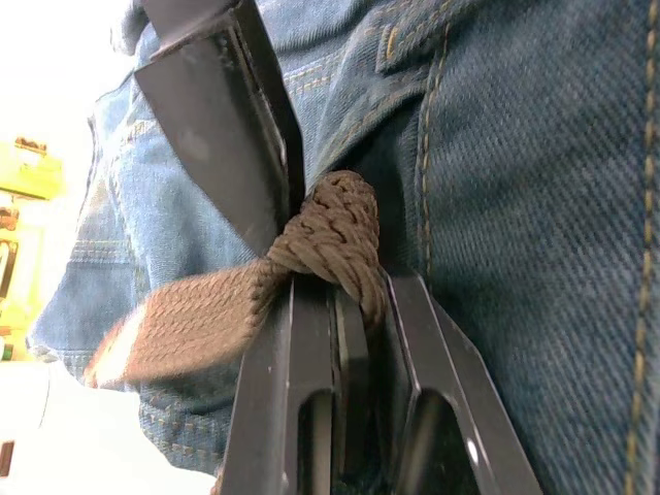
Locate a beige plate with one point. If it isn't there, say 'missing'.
missing
